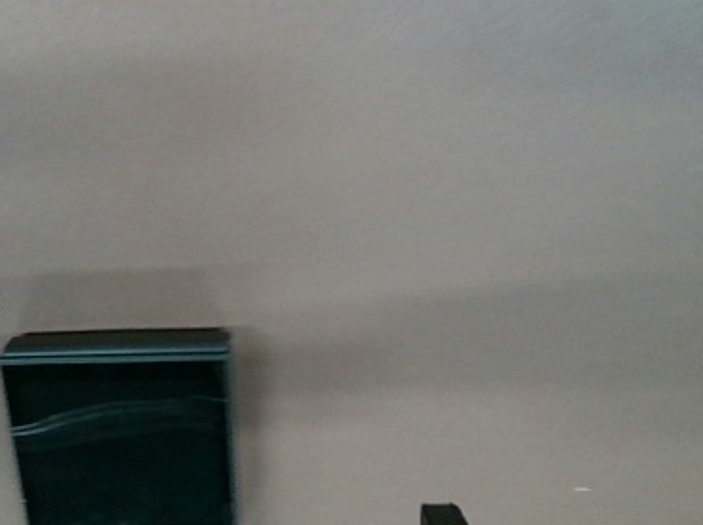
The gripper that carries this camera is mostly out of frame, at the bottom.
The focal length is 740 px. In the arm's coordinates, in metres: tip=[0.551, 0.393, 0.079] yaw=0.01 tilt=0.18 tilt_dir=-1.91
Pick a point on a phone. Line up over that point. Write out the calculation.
Phone: pixel (119, 449)
Spot straight below the gripper: (227, 390)
Error right in the image ≈ -0.034 m
Error up in the image ≈ -0.021 m
Image right, in the arm's axes = (cos(yaw), sin(yaw)) = (cos(0.01), sin(0.01)) = (1.000, 0.010)
Image up, in the arm's axes = (-sin(yaw), cos(yaw)) = (-0.010, 1.000)
Move = error right × image right + error up × image up = -0.034 × (1.000, 0.010) + (-0.021) × (-0.010, 1.000) = (-0.034, -0.021) m
Target = tip + move = (0.551, 0.393) + (-0.034, -0.021) = (0.517, 0.372) m
Length of the move = √((-0.034)² + (-0.021)²) = 0.040 m
Lined up before moving (within 0.02 m)? 0.040 ≥ 0.02, so no
